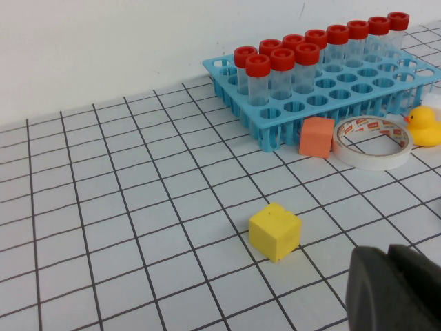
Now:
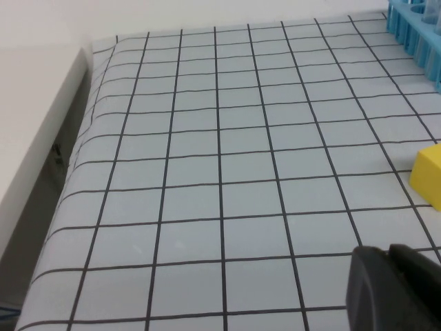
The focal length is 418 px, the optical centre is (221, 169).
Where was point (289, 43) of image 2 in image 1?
[134, 120]
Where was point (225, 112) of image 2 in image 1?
[87, 205]
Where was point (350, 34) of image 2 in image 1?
[186, 103]
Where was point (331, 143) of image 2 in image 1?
[186, 217]
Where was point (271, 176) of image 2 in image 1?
[139, 265]
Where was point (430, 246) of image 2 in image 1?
[272, 297]
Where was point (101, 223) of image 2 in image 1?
out of view
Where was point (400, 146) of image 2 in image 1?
[239, 208]
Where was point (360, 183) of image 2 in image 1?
[213, 252]
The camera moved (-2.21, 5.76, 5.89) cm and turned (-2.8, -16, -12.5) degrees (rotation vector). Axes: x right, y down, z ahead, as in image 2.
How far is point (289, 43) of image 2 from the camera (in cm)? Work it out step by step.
Match in image 1: (134, 120)
Lens distortion: small
Without the rotation = (134, 120) rotated by (2.8, 16, 12.5) degrees = (266, 95)
Shift in y = 95 - 43 = 52 px
Pixels from centre = 95 - 169 = -74 px
Depth = (focal length × move down - pixels from centre × move ahead) / shift = (418 × 5.76 - (-74) × 5.89) / 52 = (2407.68 - (-435.86)) / 52 = 2843.54 / 52 = 54.7 cm
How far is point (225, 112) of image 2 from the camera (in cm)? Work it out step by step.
Match in image 1: (87, 205)
Lens distortion: small
Without the rotation = (87, 205) rotated by (2.8, 16, 12.5) degrees = (205, 167)
Shift in y = 167 - 112 = 55 px
Pixels from centre = 167 - 169 = -2 px
Depth = (focal length × move down - pixels from centre × move ahead) / shift = (418 × 5.76 - (-2) × 5.89) / 55 = (2407.68 - (-11.78)) / 55 = 2419.46 / 55 = 44.0 cm
